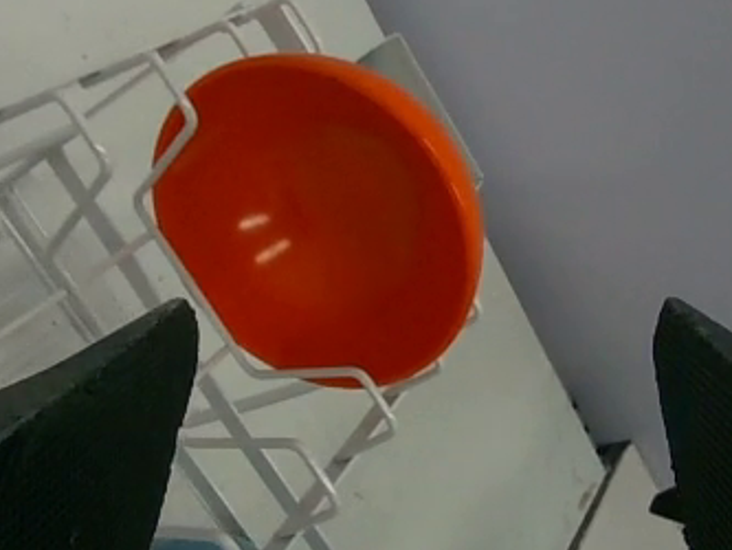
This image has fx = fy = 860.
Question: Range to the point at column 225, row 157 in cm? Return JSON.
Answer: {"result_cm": 28.8}

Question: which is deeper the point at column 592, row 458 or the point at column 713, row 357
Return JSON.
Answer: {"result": "point at column 592, row 458"}

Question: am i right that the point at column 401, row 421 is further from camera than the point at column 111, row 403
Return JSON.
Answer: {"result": true}

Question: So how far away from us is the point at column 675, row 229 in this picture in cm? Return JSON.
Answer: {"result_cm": 79.6}

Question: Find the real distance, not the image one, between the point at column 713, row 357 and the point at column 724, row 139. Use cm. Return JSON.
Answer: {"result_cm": 69.9}

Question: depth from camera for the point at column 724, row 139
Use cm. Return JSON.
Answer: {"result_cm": 73.7}

